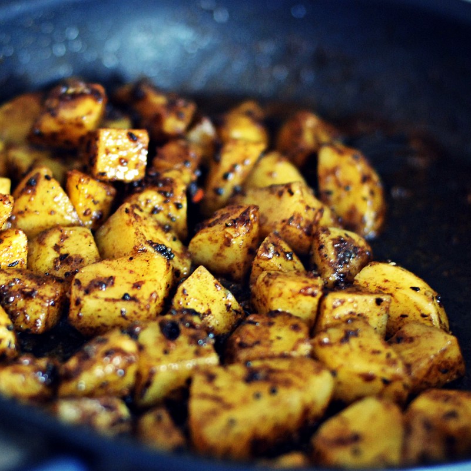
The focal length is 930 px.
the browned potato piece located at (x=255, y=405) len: 39 mm
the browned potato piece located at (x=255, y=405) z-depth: 240 mm
